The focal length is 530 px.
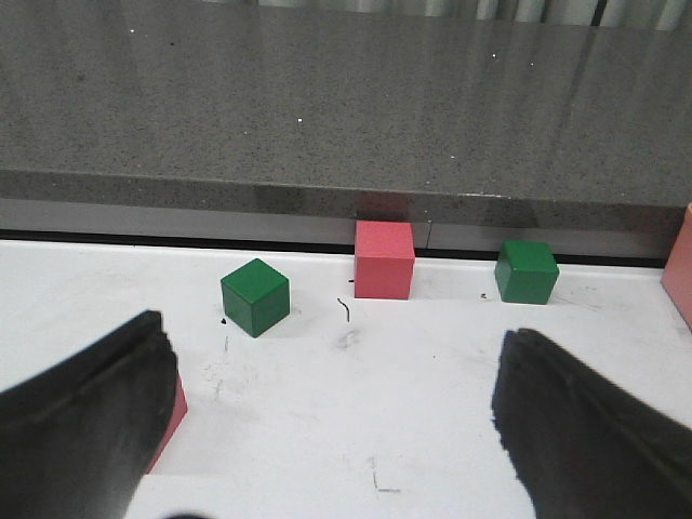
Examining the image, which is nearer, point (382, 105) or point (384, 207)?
point (384, 207)

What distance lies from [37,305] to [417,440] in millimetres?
399

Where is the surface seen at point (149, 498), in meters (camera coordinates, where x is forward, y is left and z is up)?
(0.399, 0.147, -0.197)

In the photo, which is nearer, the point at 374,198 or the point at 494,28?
the point at 374,198

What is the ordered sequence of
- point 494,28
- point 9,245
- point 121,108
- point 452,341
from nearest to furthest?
point 452,341 < point 9,245 < point 121,108 < point 494,28

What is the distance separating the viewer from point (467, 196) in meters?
0.570

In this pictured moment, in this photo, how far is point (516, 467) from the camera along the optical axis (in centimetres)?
10.5

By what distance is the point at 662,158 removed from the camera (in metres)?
0.650

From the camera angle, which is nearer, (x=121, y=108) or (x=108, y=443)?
(x=108, y=443)

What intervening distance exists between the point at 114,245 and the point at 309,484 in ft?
1.204

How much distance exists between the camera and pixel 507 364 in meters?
0.107

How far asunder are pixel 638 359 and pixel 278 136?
45.8cm

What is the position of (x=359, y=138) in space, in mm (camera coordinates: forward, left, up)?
(652, -16, 119)

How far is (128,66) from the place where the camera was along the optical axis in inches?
30.85

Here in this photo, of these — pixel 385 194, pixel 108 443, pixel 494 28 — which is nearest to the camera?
pixel 108 443

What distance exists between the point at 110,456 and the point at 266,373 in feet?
1.365

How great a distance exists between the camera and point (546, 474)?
94mm

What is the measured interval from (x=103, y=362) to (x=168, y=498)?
374mm

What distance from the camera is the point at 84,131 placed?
0.633m

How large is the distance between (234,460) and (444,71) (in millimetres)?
643

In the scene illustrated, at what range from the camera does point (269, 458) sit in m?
0.426

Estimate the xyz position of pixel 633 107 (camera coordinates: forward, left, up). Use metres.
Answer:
(0.763, -0.408, 0.182)

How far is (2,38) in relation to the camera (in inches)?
33.31
